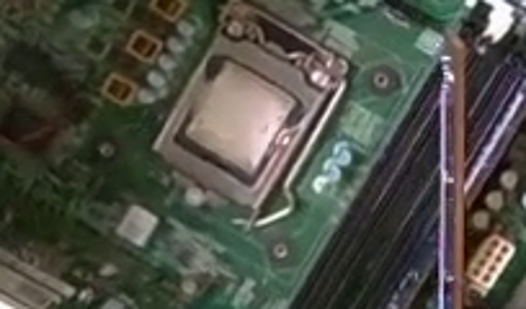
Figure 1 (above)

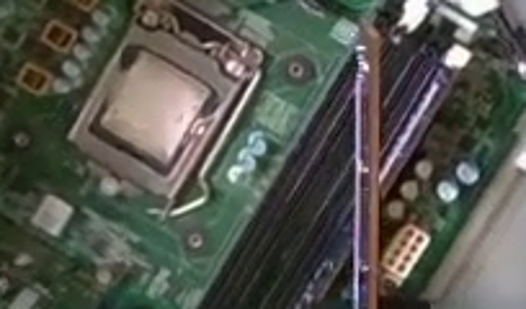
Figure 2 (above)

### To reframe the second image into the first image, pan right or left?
left

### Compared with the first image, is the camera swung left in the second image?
no

